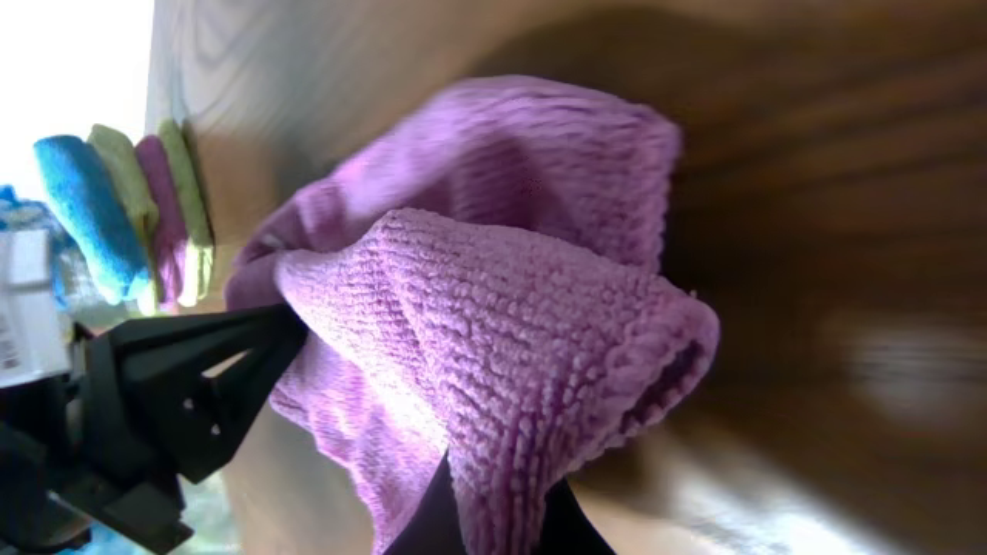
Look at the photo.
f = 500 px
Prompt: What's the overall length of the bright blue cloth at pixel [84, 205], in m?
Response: Roughly 0.138 m

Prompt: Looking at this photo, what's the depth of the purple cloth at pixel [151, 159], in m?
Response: Roughly 0.448 m

